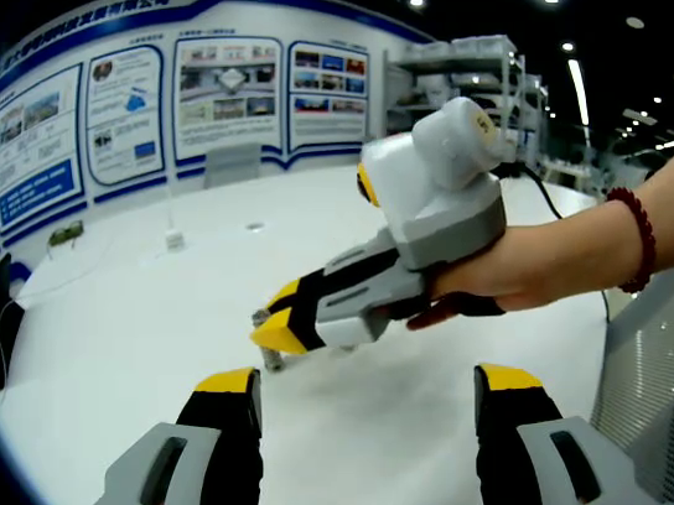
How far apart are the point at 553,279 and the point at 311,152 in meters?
2.562

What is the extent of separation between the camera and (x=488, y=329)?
0.233 meters

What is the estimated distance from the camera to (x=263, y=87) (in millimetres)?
1885

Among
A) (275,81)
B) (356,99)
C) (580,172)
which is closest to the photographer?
(275,81)

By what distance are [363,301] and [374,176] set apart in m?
0.064

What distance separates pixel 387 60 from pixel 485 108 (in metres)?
1.347

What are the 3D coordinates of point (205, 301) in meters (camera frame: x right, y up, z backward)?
(-0.168, -0.062, -0.300)

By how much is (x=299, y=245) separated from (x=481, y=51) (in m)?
2.575

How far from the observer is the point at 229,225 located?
0.547 metres

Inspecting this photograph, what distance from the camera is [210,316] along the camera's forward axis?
274mm

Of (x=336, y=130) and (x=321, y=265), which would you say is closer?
(x=321, y=265)

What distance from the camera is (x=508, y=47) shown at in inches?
56.32

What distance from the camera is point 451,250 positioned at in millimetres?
117

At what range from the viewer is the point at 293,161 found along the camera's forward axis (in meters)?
2.361

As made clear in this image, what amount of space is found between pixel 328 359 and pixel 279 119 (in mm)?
2344

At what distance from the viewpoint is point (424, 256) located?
120 millimetres

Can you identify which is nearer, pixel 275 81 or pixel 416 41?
pixel 275 81

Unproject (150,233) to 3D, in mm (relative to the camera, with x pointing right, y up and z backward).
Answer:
(-468, 44, -534)

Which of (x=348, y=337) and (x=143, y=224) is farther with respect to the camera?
(x=143, y=224)

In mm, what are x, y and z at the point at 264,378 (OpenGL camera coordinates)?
(-64, -107, -201)

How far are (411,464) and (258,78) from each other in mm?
2461

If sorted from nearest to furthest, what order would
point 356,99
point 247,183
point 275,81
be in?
point 247,183 → point 275,81 → point 356,99

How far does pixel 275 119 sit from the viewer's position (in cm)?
209.2
